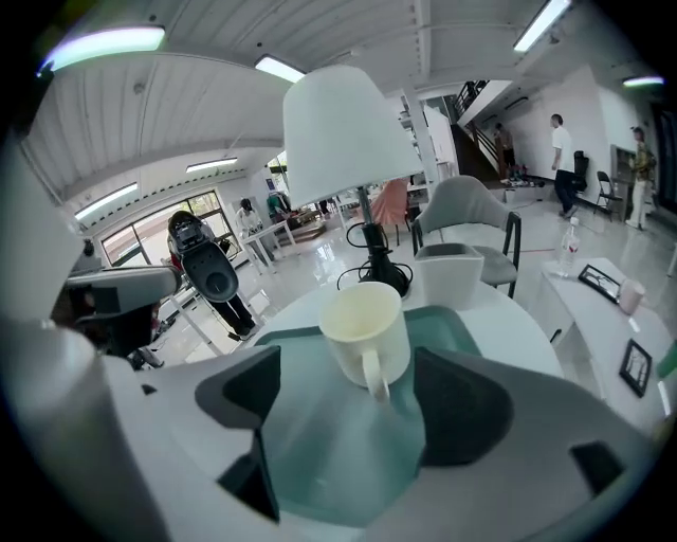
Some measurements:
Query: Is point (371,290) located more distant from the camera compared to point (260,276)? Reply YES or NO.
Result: NO
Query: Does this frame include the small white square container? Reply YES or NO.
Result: YES
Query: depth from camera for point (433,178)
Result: 2.54 m
